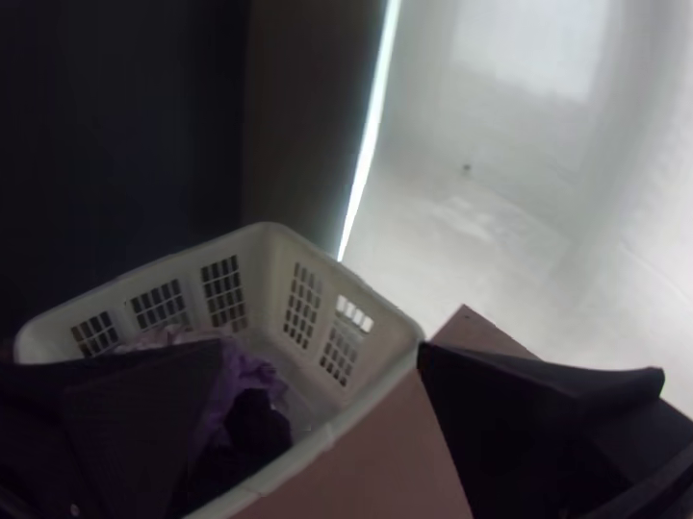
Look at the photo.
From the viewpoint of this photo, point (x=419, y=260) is 76 cm away.
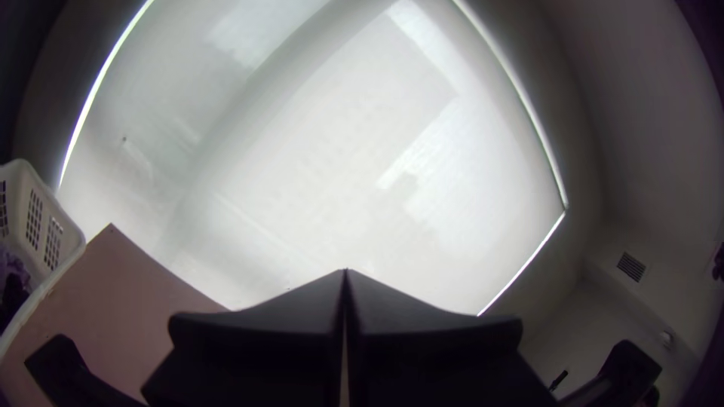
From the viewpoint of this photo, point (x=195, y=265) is 75 cm away.
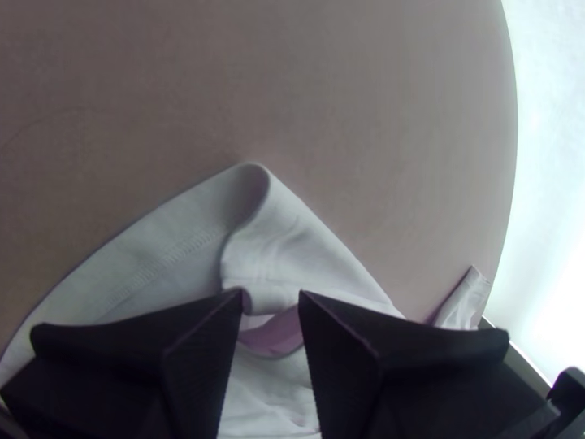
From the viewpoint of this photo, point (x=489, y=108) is 18 cm away.
